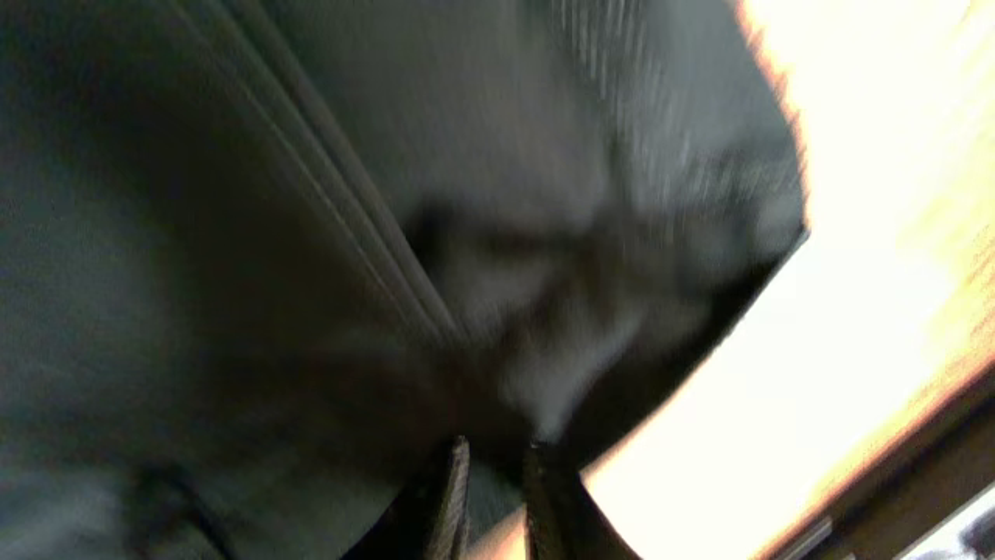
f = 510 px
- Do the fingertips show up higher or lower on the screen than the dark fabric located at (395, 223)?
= Lower
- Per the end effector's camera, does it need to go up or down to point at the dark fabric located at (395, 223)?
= up
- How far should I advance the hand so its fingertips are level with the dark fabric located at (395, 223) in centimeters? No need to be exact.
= 2
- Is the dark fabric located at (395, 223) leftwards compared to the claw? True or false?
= True
